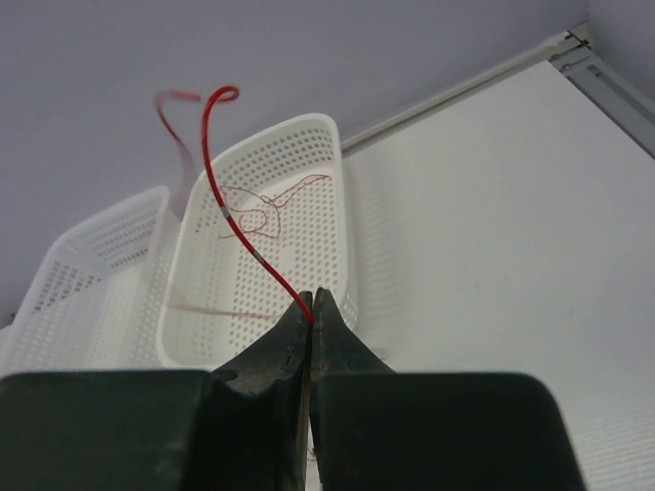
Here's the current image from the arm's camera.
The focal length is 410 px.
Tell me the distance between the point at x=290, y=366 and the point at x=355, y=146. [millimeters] 562 mm
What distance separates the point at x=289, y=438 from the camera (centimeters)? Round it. 6 cm
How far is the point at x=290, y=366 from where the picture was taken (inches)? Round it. 3 in
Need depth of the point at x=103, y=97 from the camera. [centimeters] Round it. 53 cm
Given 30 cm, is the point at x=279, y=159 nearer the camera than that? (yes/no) No
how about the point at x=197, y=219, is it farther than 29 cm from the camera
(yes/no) Yes
